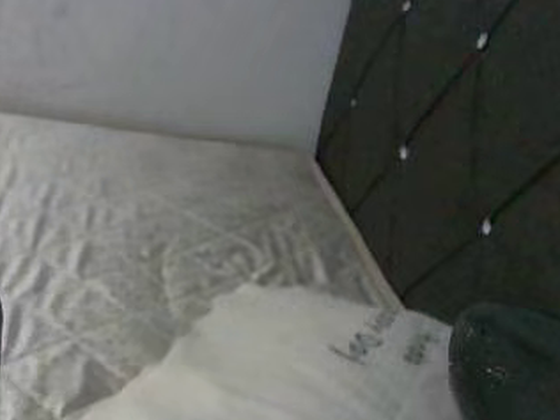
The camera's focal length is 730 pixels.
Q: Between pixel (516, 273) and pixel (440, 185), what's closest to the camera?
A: pixel (516, 273)
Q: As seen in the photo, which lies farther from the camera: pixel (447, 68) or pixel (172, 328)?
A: pixel (447, 68)
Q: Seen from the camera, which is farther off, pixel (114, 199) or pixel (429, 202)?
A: pixel (114, 199)
